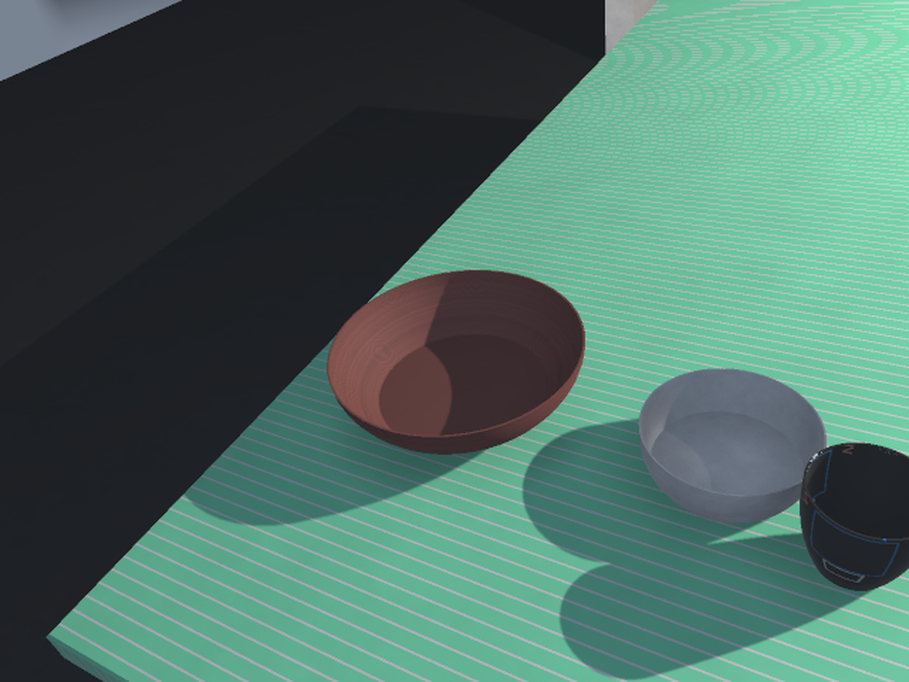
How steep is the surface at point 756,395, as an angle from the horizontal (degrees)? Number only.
79
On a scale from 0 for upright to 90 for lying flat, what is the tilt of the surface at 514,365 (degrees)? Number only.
90
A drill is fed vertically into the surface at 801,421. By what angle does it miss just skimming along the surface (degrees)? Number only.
10
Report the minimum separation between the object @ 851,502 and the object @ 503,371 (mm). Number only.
161
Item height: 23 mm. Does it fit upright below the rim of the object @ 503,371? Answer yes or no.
Yes
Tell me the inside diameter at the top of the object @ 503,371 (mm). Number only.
196
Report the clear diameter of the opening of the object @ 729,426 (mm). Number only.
114
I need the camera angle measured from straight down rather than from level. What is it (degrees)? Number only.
52
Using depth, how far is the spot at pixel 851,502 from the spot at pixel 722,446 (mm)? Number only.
92
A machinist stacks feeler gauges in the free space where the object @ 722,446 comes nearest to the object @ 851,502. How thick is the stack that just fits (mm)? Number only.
6
